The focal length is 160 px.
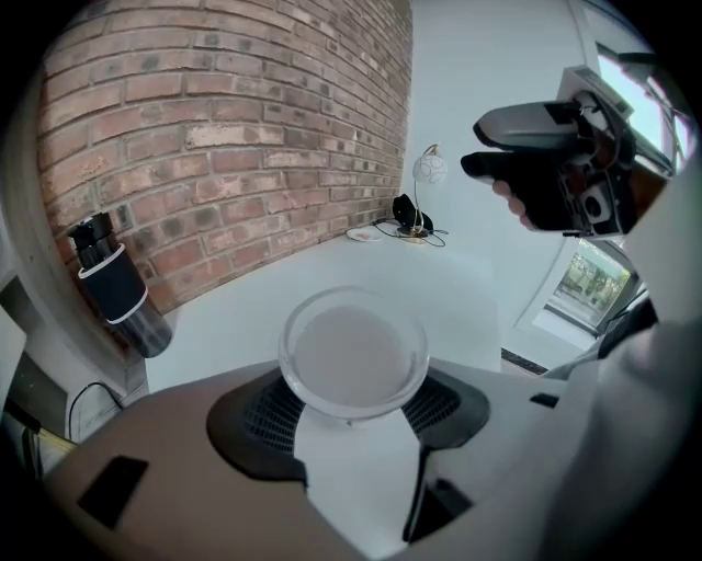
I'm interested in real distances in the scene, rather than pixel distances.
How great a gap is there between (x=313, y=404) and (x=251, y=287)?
0.374 meters

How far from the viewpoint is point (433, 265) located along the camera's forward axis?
0.525 meters

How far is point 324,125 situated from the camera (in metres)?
0.398

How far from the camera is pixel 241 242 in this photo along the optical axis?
0.369m

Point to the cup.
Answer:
[354,354]

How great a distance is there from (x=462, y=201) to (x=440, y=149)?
330mm

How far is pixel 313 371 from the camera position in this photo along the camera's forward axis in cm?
8.3

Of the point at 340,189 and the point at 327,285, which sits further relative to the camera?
the point at 340,189

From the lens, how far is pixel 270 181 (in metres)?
0.362

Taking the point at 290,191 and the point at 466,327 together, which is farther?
the point at 290,191

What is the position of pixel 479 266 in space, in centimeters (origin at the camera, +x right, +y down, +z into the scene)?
(51.2, -4.4, 55.8)

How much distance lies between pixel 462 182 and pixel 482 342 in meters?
0.914

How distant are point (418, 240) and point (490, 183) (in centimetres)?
58.3

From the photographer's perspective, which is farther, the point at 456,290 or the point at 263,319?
the point at 456,290

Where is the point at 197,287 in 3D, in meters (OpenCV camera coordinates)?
(-0.361, 0.023, 0.310)

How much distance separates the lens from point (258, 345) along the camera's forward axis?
0.802 feet

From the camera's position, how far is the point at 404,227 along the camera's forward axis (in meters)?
0.792

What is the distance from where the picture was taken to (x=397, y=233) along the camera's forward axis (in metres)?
0.751
